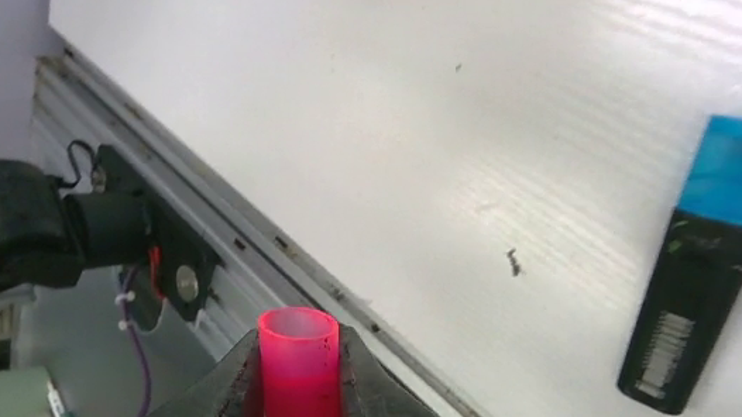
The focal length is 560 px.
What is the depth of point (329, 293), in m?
0.332
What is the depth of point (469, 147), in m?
0.251
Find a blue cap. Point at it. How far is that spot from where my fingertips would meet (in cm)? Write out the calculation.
Where the fingertips would meet: pixel (303, 341), depth ≈ 14.9 cm
Blue cap: pixel (730, 181), depth ≈ 17.3 cm
Ahead = object depth - fingertip depth = 17.3 - 14.9 = 2.4 cm
Right of the fingertips ≈ 13.3 cm
Down from the fingertips ≈ -4.7 cm
Total distance = √(ahead² + right² + down²) = √(2.4² + 13.3² + (-4.7)²) = 14.3 cm
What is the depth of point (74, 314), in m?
0.631
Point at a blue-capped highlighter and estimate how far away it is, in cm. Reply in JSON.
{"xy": [720, 219], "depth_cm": 17.5}
